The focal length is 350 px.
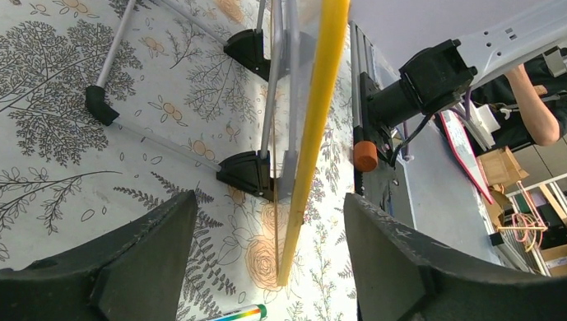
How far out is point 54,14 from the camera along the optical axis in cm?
22.0

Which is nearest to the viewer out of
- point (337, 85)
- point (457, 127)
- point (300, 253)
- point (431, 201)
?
point (300, 253)

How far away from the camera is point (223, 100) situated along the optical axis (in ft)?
1.023

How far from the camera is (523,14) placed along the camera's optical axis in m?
0.479

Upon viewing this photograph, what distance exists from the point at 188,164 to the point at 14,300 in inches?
8.08

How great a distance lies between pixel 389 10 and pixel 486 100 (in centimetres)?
101.4

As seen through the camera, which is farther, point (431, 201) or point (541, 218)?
point (541, 218)

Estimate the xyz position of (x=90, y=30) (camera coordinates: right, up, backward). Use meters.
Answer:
(-0.132, 0.090, -0.236)

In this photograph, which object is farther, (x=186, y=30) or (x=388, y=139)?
(x=388, y=139)

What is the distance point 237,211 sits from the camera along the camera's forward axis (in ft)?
0.864

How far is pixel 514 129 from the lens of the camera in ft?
5.083

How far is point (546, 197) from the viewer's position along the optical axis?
3.737 meters

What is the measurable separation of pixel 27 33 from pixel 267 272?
216mm

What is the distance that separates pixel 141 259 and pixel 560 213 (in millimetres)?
4486

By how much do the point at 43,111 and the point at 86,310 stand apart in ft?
0.543

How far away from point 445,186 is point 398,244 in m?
0.721

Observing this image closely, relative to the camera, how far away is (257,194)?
283 millimetres

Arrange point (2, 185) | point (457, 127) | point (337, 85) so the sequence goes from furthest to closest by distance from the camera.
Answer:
point (457, 127) > point (337, 85) > point (2, 185)

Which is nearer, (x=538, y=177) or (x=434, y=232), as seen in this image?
(x=434, y=232)

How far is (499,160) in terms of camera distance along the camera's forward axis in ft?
10.201

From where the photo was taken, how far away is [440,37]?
0.812m

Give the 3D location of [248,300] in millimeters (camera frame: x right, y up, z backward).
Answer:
(-24, -93, -234)

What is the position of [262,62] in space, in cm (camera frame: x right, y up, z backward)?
(-2.2, 10.5, -37.6)
